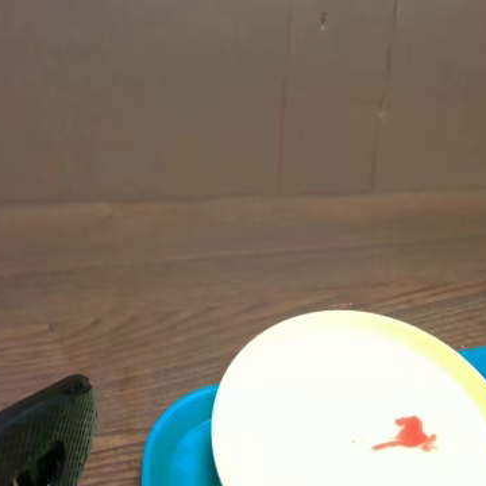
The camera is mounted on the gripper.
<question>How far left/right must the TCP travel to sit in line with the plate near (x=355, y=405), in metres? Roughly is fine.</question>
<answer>Right 0.03 metres.</answer>
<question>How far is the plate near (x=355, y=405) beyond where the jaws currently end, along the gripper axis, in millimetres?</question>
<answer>About 149 millimetres.</answer>
